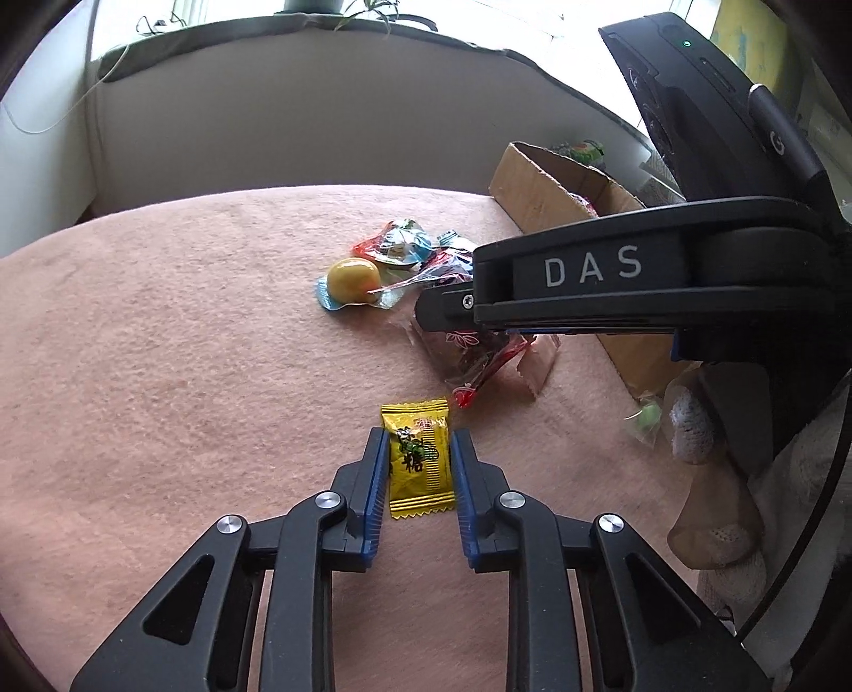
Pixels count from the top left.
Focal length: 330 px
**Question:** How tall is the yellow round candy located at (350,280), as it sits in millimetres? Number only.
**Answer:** 17

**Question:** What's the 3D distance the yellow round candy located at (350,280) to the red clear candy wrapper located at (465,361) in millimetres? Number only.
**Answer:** 68

